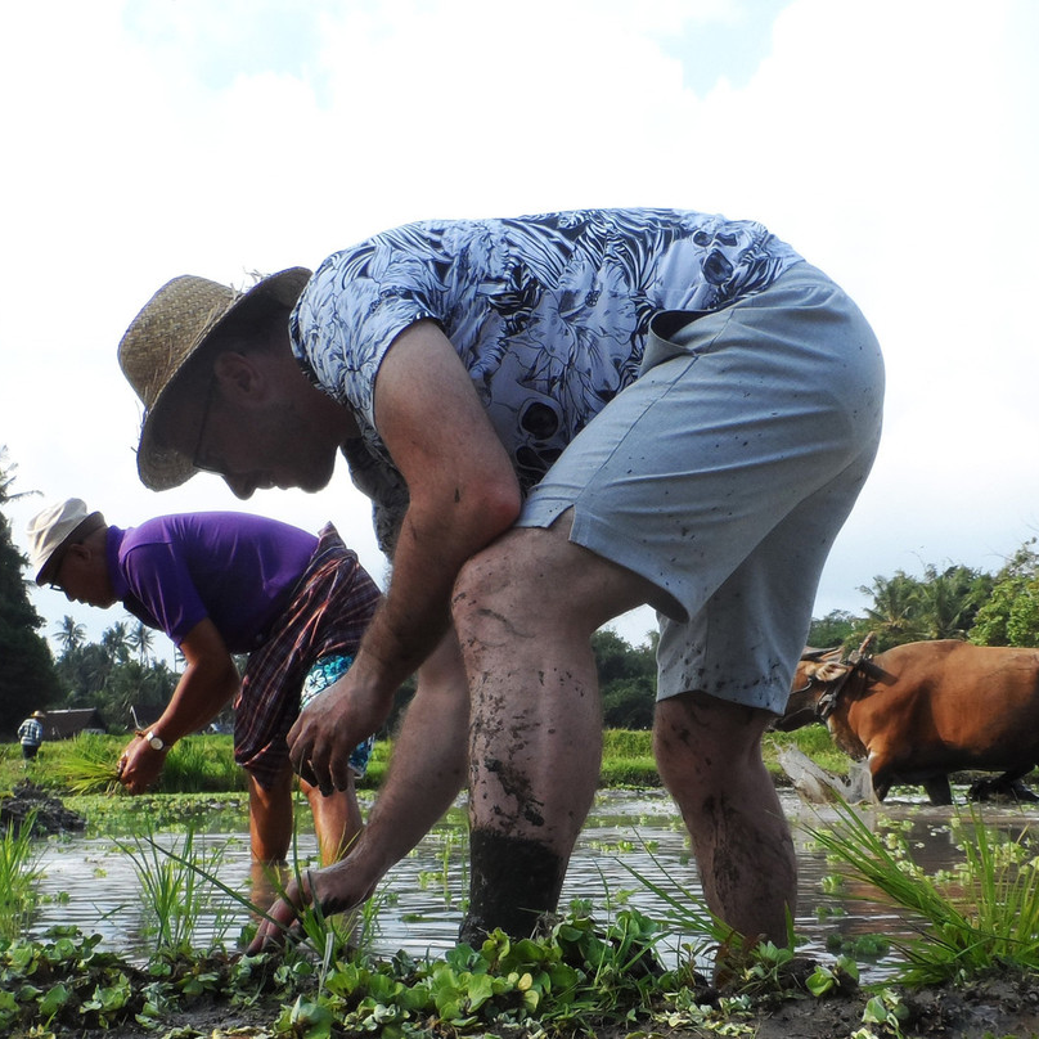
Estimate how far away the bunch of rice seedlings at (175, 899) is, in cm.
237.1
